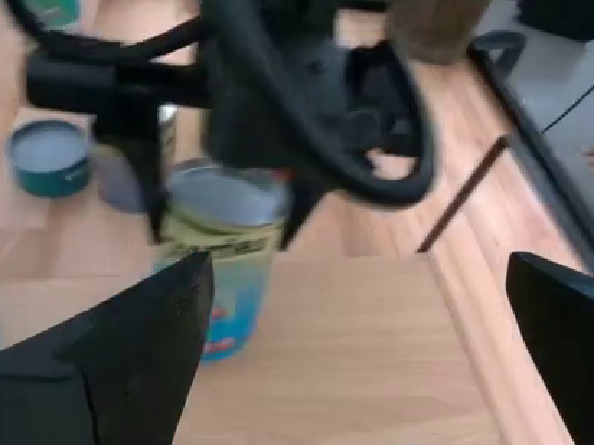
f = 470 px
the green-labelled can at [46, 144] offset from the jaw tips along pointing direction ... 0.29 m
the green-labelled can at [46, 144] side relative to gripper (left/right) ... left
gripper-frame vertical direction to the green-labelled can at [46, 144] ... down
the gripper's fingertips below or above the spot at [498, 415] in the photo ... above
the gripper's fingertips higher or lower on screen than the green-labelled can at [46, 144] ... lower
